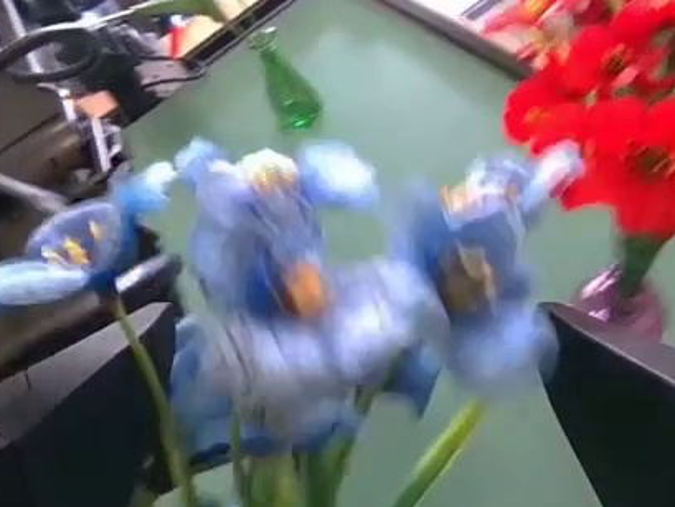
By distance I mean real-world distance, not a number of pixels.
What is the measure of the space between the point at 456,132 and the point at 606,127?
482 mm

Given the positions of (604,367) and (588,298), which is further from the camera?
(588,298)

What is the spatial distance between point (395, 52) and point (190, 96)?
363 millimetres

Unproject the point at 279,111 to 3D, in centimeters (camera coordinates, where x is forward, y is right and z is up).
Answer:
(73.3, -8.1, 19.7)

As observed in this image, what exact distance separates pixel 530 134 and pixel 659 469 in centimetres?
18.6

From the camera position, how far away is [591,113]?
0.642 feet

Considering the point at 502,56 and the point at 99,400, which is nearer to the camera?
the point at 99,400

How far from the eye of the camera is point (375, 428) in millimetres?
500

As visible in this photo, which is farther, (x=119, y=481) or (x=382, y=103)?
(x=382, y=103)

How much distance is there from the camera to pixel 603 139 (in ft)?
0.618

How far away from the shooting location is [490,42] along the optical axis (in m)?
0.714

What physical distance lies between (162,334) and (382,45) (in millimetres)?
783

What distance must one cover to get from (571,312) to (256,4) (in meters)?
0.968

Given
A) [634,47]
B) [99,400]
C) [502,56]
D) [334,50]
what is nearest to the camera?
[99,400]

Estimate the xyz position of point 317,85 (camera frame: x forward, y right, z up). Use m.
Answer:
(0.808, -0.031, 0.258)

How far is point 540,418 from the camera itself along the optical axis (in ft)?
1.497

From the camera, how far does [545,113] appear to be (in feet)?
0.745

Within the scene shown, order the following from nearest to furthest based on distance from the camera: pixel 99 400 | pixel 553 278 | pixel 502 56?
1. pixel 99 400
2. pixel 553 278
3. pixel 502 56

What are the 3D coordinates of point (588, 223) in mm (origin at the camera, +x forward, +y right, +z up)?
(530, 245, 29)

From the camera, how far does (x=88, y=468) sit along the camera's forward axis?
0.071 meters

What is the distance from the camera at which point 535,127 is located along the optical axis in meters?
0.233

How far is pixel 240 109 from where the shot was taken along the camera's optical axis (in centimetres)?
83.8
